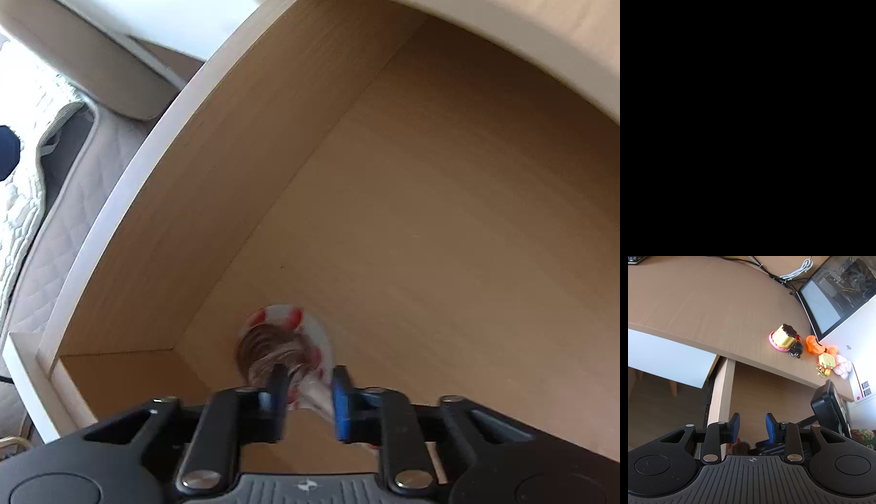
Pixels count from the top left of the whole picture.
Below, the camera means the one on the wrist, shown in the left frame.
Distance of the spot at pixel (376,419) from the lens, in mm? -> Roughly 82 millimeters.
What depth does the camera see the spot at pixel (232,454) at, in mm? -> Roughly 60 millimeters.
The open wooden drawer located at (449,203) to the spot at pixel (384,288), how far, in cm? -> Roughly 5.9 centimeters.
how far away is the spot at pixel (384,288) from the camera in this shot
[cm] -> Roughly 18.6 centimeters.
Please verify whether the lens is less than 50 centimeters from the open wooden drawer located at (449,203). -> Yes.
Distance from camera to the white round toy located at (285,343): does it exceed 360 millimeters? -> No.
